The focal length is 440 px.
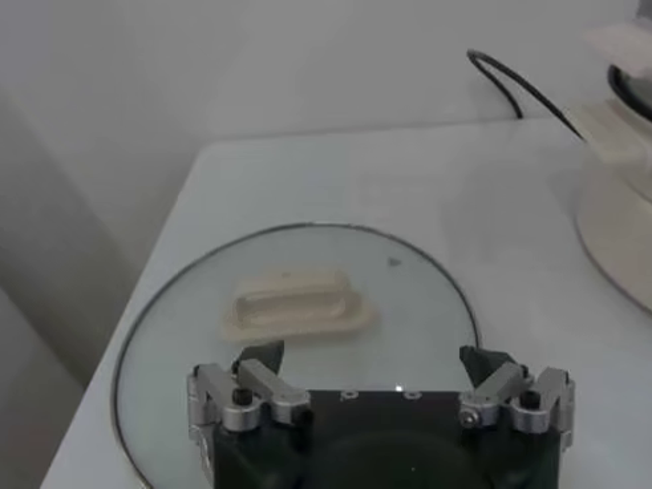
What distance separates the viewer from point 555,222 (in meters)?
0.435

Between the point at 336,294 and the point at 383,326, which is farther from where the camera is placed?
the point at 383,326

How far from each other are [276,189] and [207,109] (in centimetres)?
16.6

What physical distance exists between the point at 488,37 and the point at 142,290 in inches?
19.72

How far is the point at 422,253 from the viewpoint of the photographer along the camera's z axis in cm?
41.2

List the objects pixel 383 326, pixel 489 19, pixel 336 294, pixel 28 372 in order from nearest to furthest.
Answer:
1. pixel 336 294
2. pixel 383 326
3. pixel 489 19
4. pixel 28 372

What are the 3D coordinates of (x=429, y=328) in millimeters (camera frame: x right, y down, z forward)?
(83, 67, 345)

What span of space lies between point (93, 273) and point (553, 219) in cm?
67.4

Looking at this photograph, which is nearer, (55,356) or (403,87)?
(403,87)

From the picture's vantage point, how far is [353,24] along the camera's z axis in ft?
1.747

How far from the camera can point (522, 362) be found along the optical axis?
32.0 centimetres

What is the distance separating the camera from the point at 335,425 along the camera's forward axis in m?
0.151

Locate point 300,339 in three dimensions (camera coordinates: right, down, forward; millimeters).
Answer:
(-19, 75, 348)

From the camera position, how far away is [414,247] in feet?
1.375

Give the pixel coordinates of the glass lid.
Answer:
[300,312]

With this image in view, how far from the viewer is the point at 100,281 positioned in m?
0.730

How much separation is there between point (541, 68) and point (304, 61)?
0.316 metres

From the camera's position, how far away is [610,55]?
26.9cm
